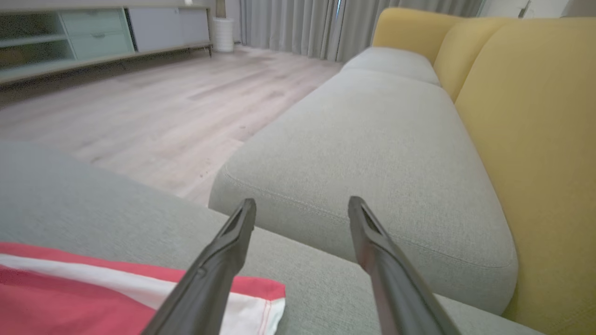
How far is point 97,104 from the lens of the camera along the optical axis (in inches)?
54.25

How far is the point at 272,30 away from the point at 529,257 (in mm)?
3672

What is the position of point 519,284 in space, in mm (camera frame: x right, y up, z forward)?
(354, -159, 353)

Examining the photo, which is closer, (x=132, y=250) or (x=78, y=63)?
(x=132, y=250)

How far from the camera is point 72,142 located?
1037 millimetres

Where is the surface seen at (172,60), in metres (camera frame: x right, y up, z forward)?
(-1.306, 1.313, 2.354)

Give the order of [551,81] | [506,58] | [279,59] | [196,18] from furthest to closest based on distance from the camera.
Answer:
[279,59]
[196,18]
[506,58]
[551,81]

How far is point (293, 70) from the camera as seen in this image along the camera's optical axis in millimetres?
2456

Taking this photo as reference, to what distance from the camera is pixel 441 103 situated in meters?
0.848

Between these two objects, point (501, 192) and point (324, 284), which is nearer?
point (324, 284)

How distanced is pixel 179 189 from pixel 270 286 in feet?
2.496

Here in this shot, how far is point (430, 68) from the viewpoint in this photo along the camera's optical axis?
1.464 metres

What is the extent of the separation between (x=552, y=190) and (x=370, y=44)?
307.0 centimetres

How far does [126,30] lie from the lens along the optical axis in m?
1.699

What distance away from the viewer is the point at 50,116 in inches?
47.73

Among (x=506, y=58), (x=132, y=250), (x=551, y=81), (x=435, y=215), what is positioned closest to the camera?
(x=132, y=250)

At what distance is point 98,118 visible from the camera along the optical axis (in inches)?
48.42

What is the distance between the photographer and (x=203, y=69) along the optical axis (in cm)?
216.0

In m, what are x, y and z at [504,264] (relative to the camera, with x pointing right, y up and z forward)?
(0.317, -0.120, 0.341)

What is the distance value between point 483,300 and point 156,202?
497 mm

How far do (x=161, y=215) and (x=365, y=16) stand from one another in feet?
10.871

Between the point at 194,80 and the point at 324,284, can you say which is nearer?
the point at 324,284

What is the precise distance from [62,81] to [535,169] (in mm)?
2658
